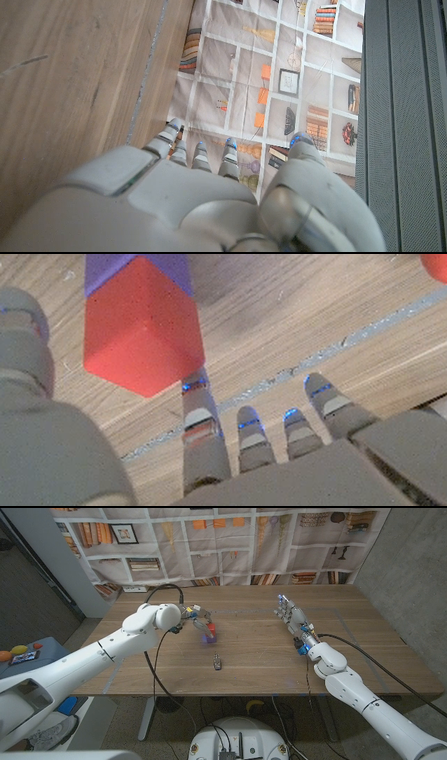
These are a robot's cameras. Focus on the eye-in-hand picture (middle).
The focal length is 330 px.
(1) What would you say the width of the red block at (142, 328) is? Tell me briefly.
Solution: The red block at (142, 328) measures 5.6 centimetres across.
